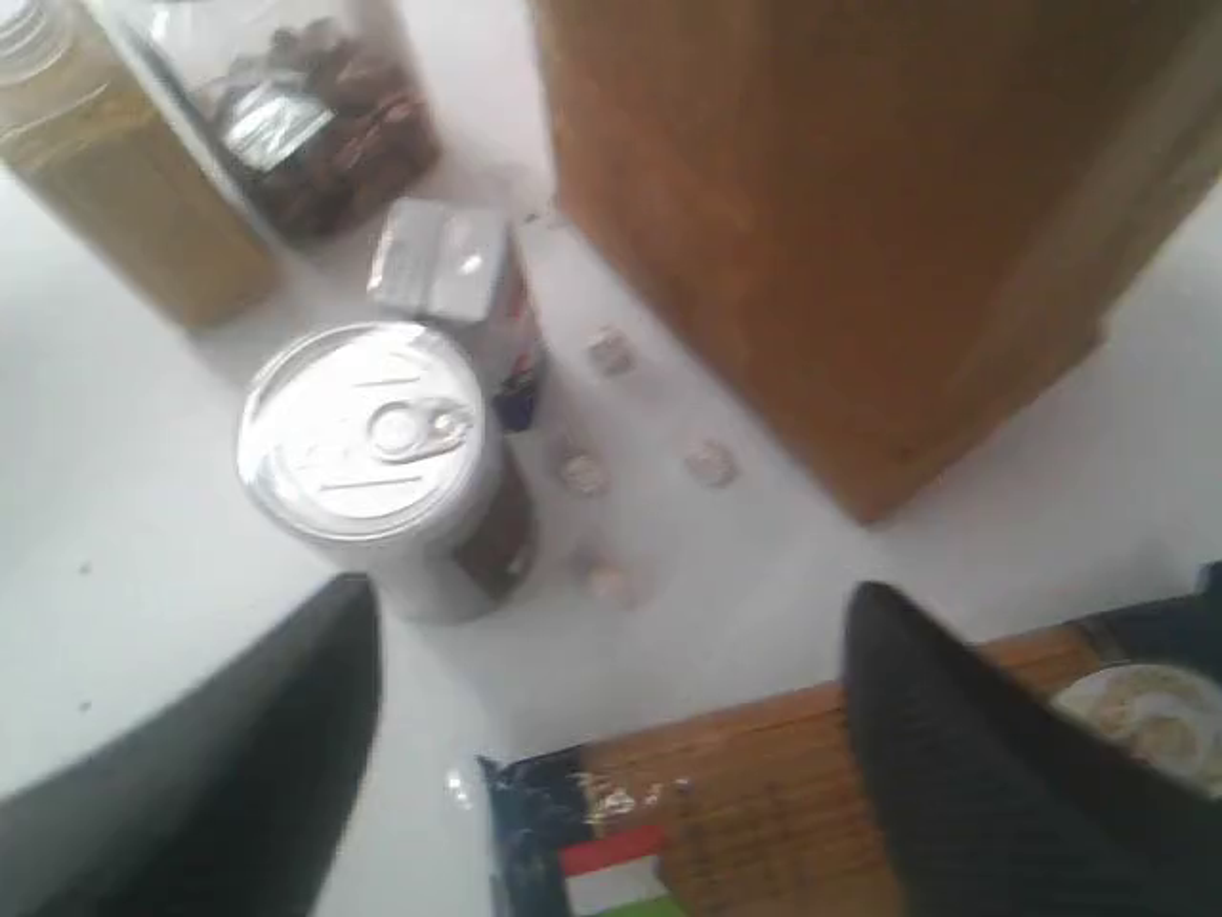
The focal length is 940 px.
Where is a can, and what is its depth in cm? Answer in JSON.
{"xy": [371, 444], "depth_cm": 25.8}
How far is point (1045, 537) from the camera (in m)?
0.380
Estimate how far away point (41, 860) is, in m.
0.069
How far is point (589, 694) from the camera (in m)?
0.364
